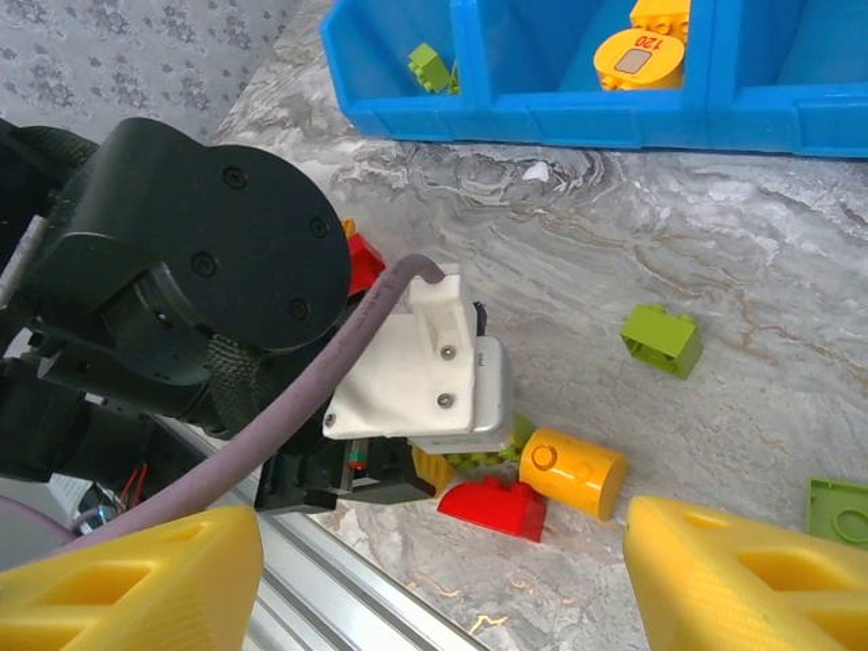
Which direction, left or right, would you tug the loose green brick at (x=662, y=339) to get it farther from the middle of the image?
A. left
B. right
B.

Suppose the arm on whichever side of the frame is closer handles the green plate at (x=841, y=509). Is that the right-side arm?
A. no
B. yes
B.

